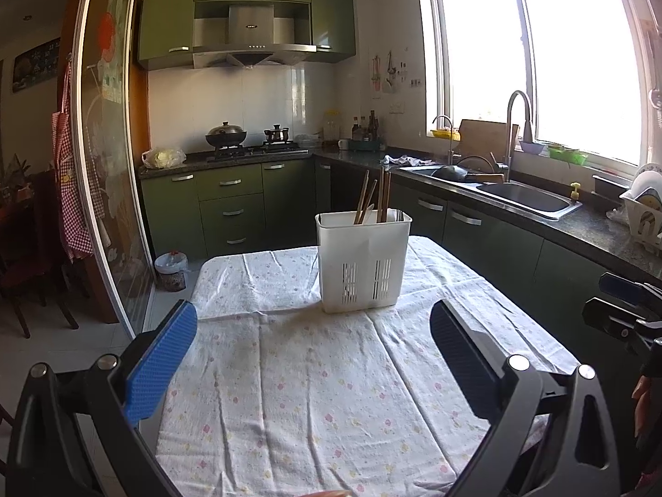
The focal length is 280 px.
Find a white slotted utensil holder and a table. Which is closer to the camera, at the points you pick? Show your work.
White slotted utensil holder: pixel (364, 262), depth ≈ 43.0 cm
Table: pixel (316, 384), depth ≈ 32.0 cm
Compare the depths: 32.0 < 43.0
Closer to the camera: table
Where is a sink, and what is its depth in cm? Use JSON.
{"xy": [522, 197], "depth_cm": 99.2}
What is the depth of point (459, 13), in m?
1.241
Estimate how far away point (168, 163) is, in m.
1.768
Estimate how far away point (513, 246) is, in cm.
69.2
